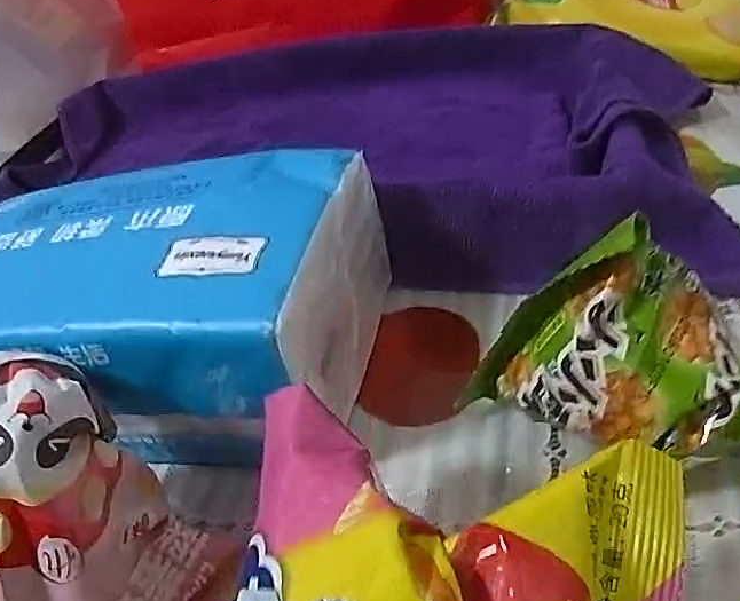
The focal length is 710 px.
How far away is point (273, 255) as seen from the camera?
0.558ft

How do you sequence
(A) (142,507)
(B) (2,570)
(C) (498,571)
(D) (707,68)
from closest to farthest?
(C) (498,571) → (B) (2,570) → (A) (142,507) → (D) (707,68)

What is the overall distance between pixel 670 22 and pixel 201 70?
286 millimetres

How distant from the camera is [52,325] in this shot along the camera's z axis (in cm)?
17.1

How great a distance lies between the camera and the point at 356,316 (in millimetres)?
205

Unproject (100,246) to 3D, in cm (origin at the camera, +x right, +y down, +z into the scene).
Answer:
(-7.6, -1.8, 19.0)

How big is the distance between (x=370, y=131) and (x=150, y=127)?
16.6 centimetres

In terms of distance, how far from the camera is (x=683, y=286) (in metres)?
0.154

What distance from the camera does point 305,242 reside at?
0.173 metres

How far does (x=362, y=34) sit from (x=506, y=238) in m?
0.230

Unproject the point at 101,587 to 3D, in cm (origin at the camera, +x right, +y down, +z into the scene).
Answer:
(-6.0, 5.9, 13.6)

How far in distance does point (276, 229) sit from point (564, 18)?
0.934 ft

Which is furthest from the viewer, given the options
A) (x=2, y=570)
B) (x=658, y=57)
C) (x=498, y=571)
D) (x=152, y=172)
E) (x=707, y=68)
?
(x=707, y=68)

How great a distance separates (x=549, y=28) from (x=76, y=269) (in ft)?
0.969

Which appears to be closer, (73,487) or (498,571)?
(498,571)

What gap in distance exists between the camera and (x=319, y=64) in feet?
1.355

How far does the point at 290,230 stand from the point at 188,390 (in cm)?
4.7

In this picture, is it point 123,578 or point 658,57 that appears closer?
point 123,578

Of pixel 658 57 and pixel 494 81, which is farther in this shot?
pixel 494 81

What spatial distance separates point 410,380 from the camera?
0.686 ft

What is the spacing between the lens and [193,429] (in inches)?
7.21

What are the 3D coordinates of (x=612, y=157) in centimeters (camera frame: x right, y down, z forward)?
(8.3, -5.4, 23.8)

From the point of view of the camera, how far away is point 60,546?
13.1cm
